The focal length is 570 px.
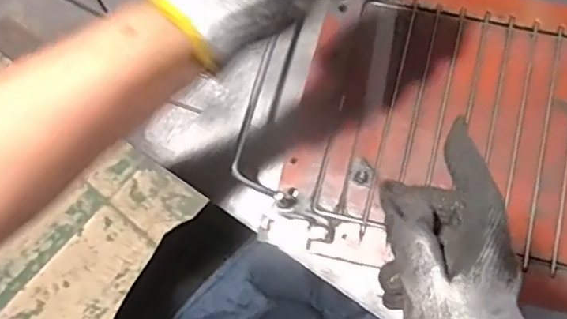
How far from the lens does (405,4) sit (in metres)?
0.463

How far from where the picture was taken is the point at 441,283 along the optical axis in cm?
29.9

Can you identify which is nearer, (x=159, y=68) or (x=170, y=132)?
(x=159, y=68)

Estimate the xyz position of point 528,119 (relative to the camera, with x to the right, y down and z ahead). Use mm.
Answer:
(191, -31, 423)

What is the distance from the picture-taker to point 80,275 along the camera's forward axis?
120.9cm

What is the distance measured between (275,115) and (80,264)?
0.869m

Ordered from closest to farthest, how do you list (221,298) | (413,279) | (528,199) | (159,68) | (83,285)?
(159,68) < (413,279) < (528,199) < (221,298) < (83,285)

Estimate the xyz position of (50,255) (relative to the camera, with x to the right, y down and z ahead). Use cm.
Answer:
(-45.7, 19.0, 123.1)

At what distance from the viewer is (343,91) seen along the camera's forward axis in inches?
17.96

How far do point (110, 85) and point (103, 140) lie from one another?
39mm

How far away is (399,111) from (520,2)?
0.448 ft

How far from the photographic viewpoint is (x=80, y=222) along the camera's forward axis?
1241mm

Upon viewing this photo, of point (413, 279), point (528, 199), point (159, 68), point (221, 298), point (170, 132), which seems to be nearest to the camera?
point (159, 68)

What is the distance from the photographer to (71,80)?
0.888ft

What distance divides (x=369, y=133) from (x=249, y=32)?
0.665ft

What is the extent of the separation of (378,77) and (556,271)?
0.654ft

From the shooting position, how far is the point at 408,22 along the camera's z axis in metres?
0.459

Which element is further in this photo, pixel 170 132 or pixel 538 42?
pixel 170 132

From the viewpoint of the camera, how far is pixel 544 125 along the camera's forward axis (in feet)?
1.378

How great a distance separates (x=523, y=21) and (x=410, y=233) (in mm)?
241

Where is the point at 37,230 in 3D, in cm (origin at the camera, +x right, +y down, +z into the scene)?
(-48.3, 14.1, 123.4)

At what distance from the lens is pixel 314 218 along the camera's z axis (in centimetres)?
43.3
